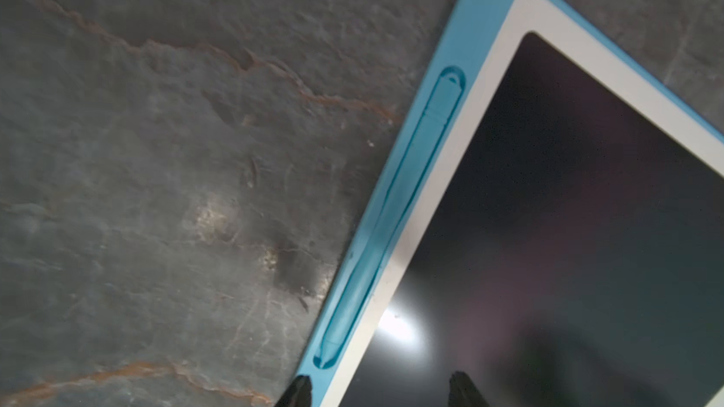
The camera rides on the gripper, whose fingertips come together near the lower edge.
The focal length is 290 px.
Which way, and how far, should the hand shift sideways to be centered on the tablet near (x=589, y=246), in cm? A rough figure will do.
Right: 10cm
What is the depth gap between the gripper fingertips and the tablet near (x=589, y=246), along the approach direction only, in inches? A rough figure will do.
2in
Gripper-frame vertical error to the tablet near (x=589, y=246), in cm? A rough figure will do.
Up: 2cm
